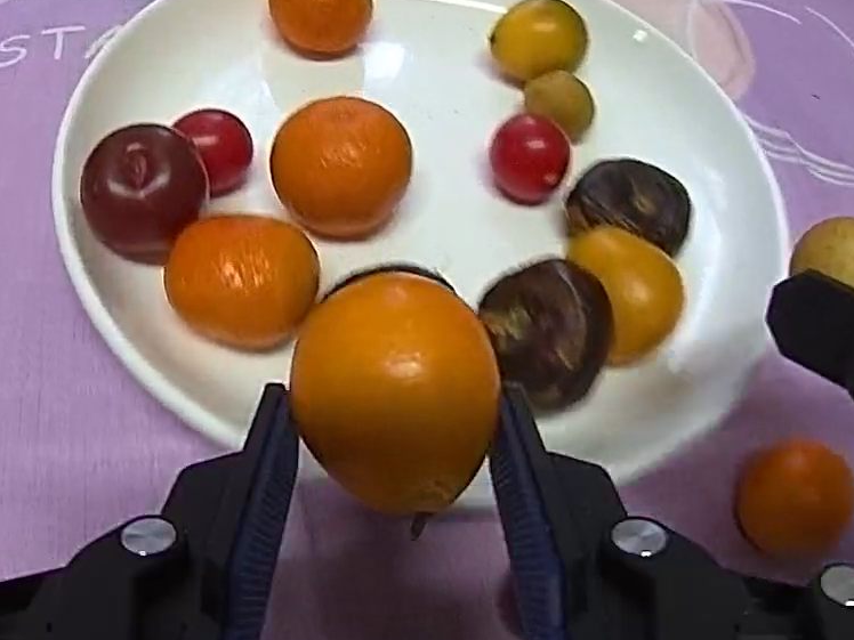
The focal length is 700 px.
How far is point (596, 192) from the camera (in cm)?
22.8
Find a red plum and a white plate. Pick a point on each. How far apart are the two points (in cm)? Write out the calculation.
Red plum: pixel (141, 189), depth ≈ 18.9 cm
White plate: pixel (128, 350), depth ≈ 16.6 cm
Offset in the image plane ≈ 4.2 cm
Depth offset = 18.9 − 16.6 = 2.3 cm
Total distance = √(offset in the image plane² + depth offset²) = √(4.2² + 2.3²) = 4.8 cm
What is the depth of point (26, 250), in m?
0.218
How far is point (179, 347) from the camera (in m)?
0.187
